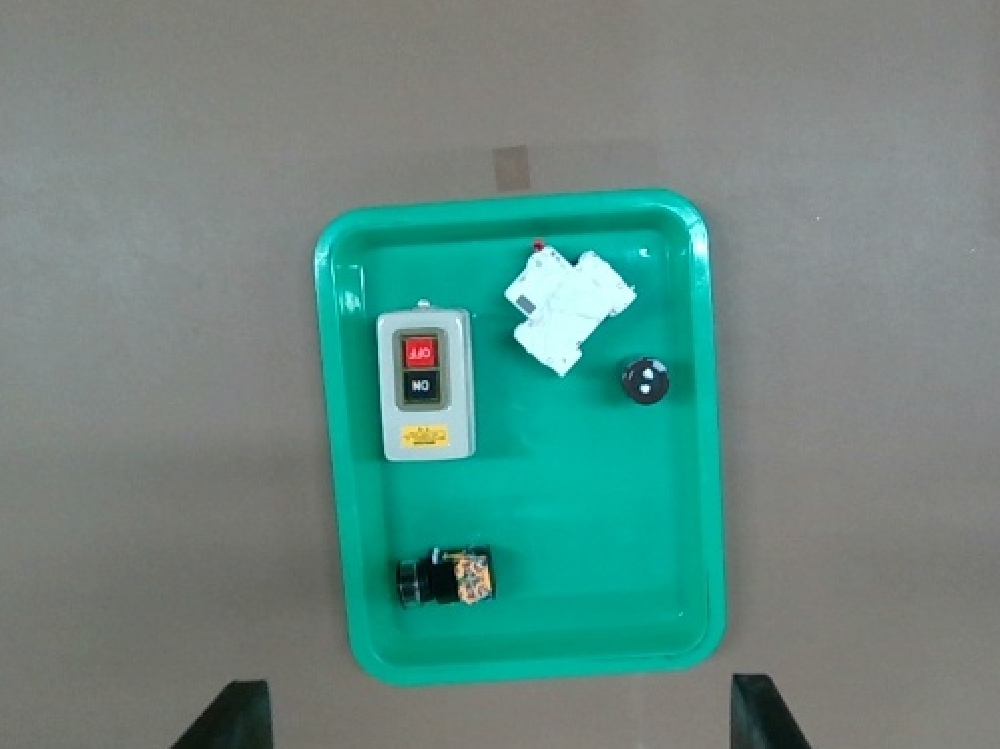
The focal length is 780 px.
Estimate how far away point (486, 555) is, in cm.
54.7
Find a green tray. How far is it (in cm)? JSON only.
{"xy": [591, 490], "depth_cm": 55.9}
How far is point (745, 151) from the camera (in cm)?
53.6
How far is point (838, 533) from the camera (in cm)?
56.5
